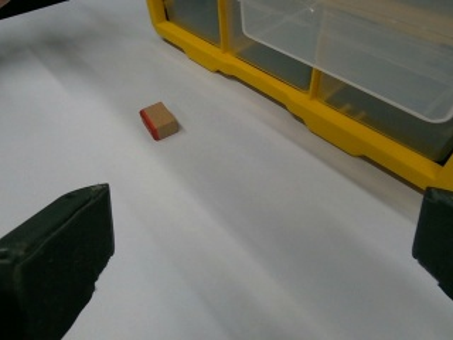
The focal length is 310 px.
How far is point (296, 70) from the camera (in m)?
0.28
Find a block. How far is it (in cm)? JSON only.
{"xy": [159, 121], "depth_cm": 29.1}
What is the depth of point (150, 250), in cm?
22.3
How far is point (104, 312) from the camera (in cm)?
19.7
